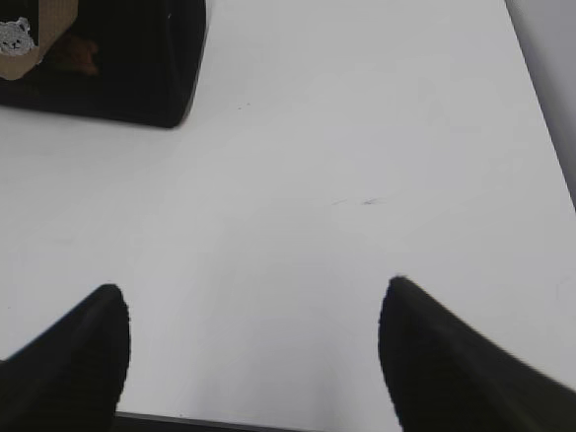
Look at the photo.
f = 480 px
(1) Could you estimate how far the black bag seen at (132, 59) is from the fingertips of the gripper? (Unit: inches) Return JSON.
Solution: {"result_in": 11.4}
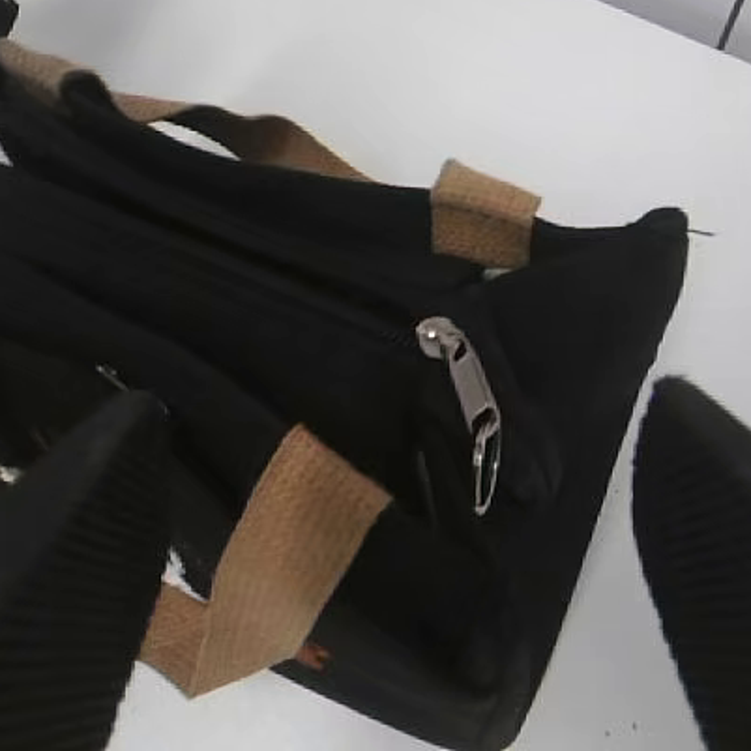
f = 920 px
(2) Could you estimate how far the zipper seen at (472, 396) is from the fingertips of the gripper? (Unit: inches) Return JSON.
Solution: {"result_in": 3.2}
